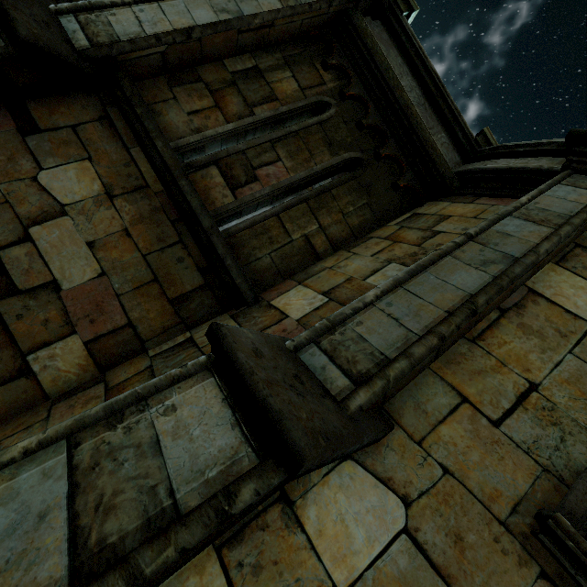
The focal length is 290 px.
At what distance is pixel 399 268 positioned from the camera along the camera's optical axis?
10.4ft

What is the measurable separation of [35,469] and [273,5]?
536 cm

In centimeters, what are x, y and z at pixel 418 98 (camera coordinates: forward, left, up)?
(481, -205, 319)

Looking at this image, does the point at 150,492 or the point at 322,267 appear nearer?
the point at 150,492

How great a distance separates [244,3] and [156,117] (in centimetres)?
188

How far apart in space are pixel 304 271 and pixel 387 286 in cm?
151

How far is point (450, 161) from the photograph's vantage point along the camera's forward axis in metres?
4.78

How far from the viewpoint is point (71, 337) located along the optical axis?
2854 millimetres

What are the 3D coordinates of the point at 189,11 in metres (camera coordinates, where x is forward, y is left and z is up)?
(3.53, 1.25, 3.39)

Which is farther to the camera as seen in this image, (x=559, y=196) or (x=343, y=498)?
(x=559, y=196)

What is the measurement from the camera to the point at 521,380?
6.80 feet

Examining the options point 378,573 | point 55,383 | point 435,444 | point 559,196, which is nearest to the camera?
point 378,573

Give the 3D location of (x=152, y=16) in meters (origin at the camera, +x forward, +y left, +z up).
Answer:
(3.38, 1.62, 3.19)

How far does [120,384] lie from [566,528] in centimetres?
317

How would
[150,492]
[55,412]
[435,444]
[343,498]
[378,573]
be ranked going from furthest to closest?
1. [55,412]
2. [435,444]
3. [343,498]
4. [378,573]
5. [150,492]

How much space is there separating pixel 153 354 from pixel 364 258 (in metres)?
2.59

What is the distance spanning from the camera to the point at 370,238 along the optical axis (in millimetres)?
4035

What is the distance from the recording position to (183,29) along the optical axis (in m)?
3.43

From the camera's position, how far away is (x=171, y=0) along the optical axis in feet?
11.4

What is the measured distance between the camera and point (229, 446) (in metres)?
1.44

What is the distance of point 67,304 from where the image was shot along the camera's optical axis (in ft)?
9.51

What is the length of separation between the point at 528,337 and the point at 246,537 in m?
2.40

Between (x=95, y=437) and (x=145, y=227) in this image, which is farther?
(x=145, y=227)
